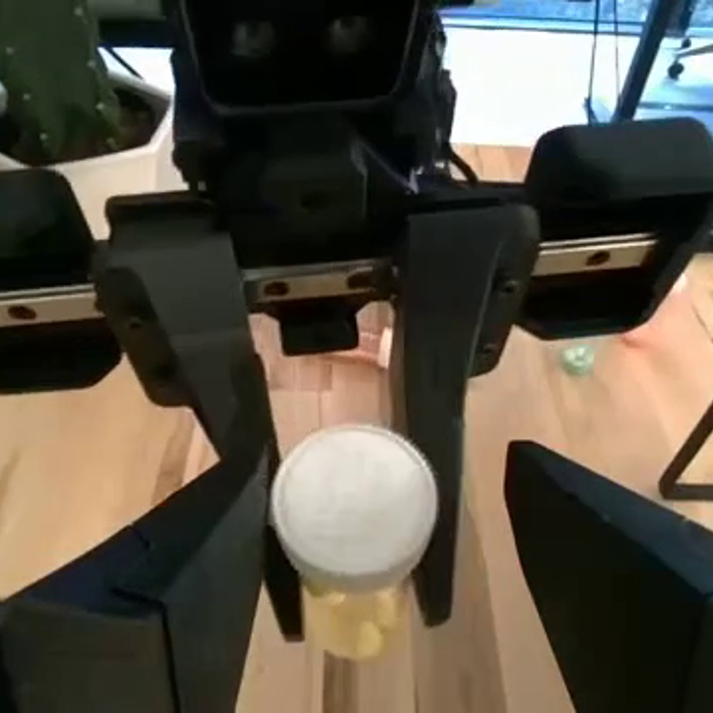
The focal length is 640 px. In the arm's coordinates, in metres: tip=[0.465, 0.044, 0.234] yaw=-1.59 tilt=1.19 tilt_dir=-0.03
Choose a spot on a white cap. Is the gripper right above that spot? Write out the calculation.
White cap: at (353, 486)
Where the gripper would land: (399, 466)
Error right in the picture ≈ -0.008 m
Error up in the picture ≈ -0.008 m
Picture right, in the arm's axes = (cos(yaw), sin(yaw)) = (cos(-1.59), sin(-1.59)) = (-0.019, -1.000)
Picture up, in the arm's axes = (-sin(yaw), cos(yaw)) = (1.000, -0.019)
Move = error right × picture right + error up × picture up = -0.008 × (-0.019, -1.000) + (-0.008) × (1.000, -0.019) = (-0.008, 0.008) m
Goal = tip + move = (0.465, 0.044) + (-0.008, 0.008) = (0.457, 0.052) m
Distance to move = √((-0.008)² + 0.008²) = 0.011 m
Lined up (within 0.02 m)? 0.011 < 0.02, so yes
